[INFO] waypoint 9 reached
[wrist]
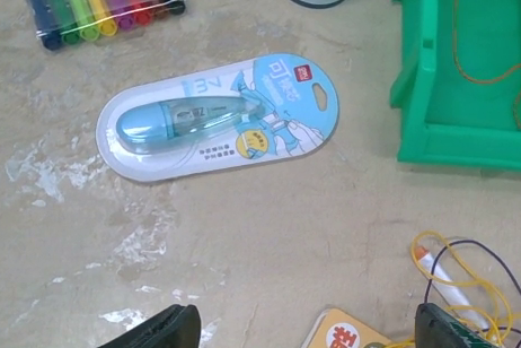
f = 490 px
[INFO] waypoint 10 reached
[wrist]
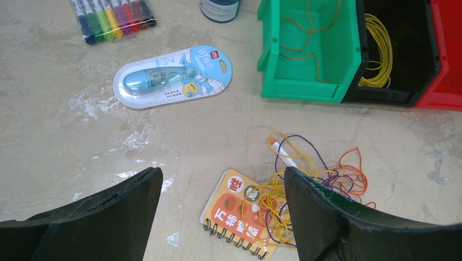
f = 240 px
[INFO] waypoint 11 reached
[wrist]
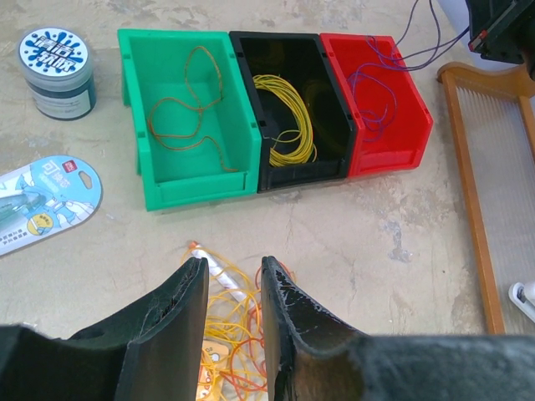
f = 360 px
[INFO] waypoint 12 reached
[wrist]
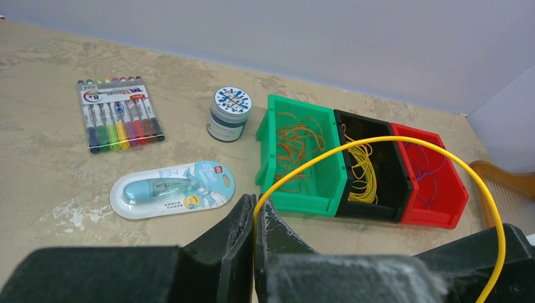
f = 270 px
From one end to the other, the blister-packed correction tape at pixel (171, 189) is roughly 6.6 inches.
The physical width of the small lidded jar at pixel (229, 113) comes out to 2.4 inches.
